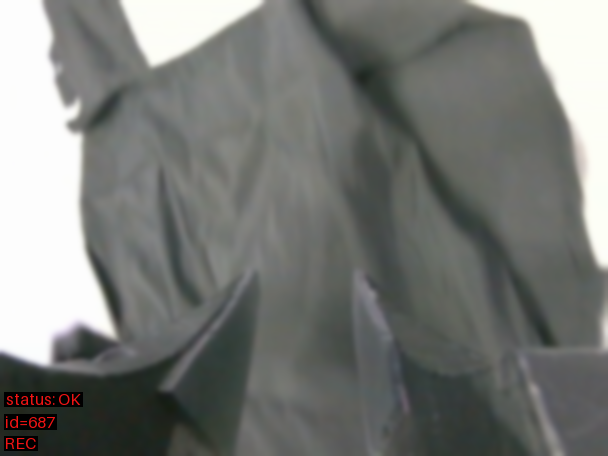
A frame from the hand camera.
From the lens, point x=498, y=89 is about 22.2 centimeters away.
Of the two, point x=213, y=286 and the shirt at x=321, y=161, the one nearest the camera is the shirt at x=321, y=161.
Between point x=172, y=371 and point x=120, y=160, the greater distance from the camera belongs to point x=120, y=160.
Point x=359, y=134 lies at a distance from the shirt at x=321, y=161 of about 4.1 centimeters.
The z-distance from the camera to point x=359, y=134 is 28.9 centimeters.
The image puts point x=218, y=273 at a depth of 43.4 centimeters.
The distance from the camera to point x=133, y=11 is 47.6 centimeters.
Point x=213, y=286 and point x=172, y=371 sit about 38.5 centimeters from each other.
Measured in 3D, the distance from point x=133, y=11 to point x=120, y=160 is 18.3 centimeters.
